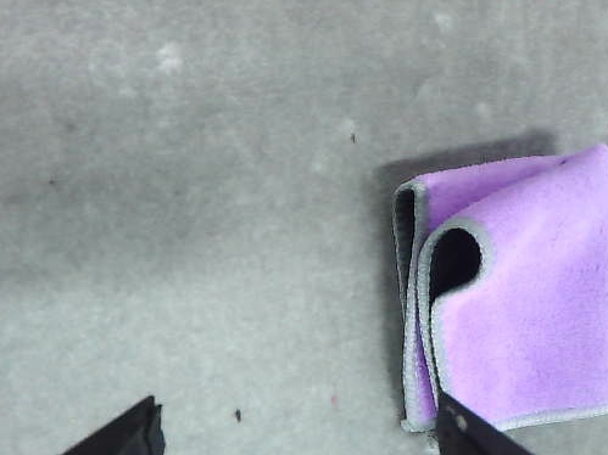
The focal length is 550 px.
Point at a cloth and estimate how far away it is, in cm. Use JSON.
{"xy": [508, 245], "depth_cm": 24.5}
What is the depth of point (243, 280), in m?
0.222
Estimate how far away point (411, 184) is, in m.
0.233
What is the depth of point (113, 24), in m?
0.196
